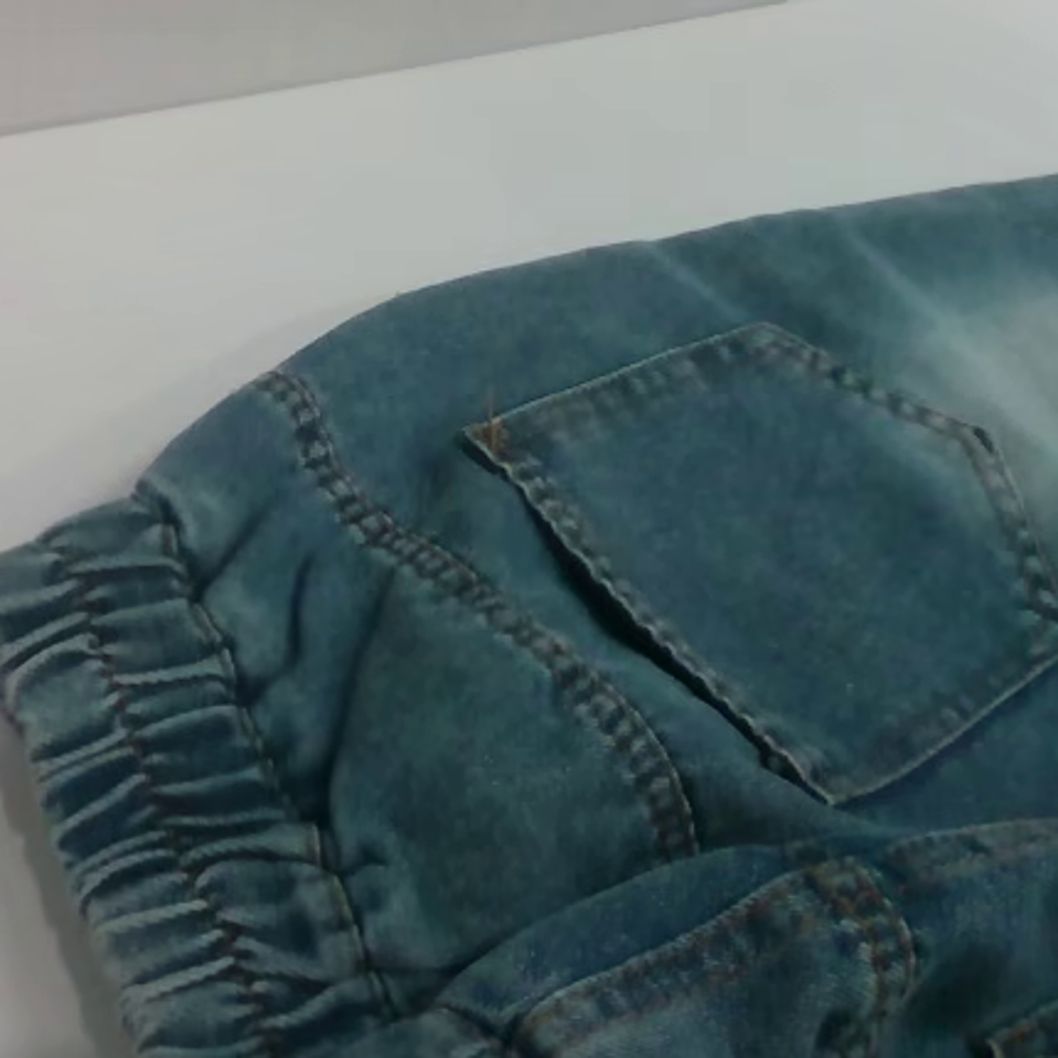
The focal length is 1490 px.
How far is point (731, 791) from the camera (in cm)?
32.1
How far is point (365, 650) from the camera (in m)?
0.329
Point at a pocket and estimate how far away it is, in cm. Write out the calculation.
Location: (813, 542)
Endpoints: (662, 355), (963, 729)
Span in the image = √((963 - 662)² + (729 - 355)²) = 480 px
Physical span ≈ 13.3 cm
Depth = focal length · physical span / span in the image = 1490 · 13.3 / 480 = 41.3 cm
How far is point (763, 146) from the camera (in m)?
0.526
